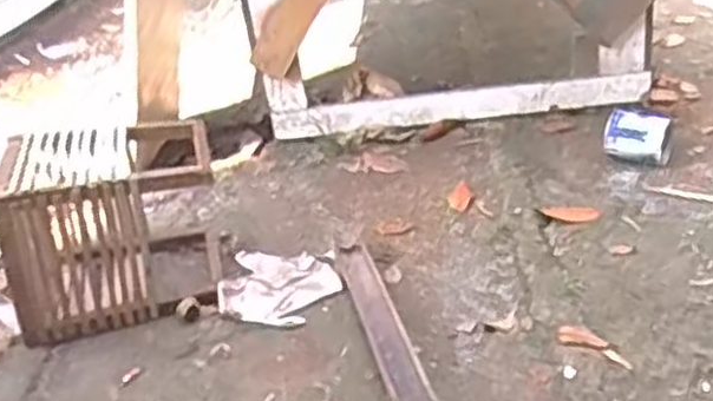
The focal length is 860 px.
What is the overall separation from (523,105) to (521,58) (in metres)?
0.60

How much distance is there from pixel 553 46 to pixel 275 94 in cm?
105.1

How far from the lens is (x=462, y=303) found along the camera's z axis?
1.52 meters

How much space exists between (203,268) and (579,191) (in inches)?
31.07

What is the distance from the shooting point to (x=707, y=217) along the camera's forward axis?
1648mm

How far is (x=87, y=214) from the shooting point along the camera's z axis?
5.031ft

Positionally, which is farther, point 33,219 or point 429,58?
point 429,58

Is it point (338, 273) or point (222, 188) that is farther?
point (222, 188)

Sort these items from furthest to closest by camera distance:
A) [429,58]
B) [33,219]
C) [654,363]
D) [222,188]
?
1. [429,58]
2. [222,188]
3. [33,219]
4. [654,363]

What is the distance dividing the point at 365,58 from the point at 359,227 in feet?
3.79

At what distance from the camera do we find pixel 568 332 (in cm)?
135.9

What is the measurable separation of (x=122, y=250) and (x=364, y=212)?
1.750ft

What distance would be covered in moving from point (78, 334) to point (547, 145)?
112.4 cm

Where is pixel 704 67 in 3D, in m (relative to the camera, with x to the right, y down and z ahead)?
(0.952, -0.364, 2.353)

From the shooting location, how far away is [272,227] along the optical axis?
6.087 ft

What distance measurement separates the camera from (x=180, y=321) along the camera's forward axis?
155.0cm

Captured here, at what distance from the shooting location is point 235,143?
2282 millimetres

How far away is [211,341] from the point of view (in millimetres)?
1504

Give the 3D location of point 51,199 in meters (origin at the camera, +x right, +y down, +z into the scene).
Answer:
(-0.518, -0.001, 1.471)

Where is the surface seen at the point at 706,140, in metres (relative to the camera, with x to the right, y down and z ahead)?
(0.799, -0.136, 1.966)

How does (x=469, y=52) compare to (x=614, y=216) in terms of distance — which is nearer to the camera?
(x=614, y=216)

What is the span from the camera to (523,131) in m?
2.12

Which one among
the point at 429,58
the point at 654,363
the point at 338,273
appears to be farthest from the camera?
the point at 429,58
